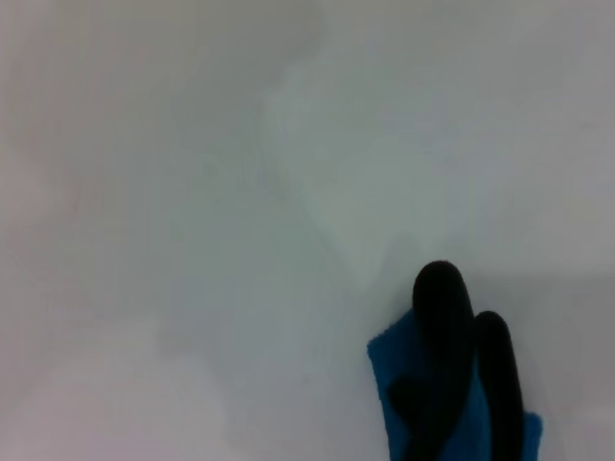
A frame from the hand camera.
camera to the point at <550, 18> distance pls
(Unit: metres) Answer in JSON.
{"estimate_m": 0.255}
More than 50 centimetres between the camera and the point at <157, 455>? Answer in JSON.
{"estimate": false}
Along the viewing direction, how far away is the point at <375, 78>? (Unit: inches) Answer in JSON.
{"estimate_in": 9.6}
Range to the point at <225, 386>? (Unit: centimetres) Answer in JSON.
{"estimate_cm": 21.3}
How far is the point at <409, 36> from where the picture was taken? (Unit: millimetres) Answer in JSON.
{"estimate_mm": 250}
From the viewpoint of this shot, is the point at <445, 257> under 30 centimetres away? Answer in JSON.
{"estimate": true}
